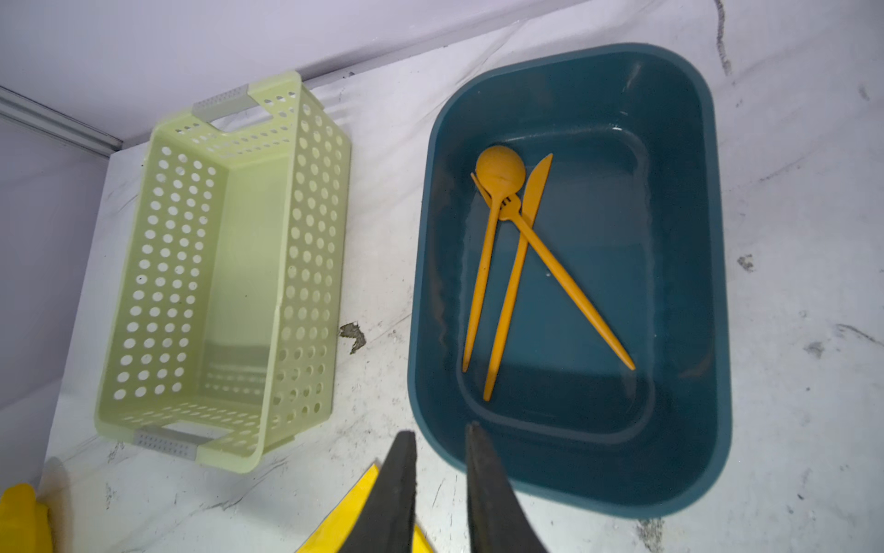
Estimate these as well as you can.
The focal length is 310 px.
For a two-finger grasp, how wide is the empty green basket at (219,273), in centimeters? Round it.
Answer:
22 cm
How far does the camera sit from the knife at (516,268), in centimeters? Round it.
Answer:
24 cm
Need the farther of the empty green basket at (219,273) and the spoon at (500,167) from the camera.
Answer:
the empty green basket
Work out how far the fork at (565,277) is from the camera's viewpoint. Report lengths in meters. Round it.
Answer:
0.23 m
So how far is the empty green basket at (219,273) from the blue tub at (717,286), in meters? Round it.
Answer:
0.45 m
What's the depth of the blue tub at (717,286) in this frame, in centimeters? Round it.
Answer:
15 cm
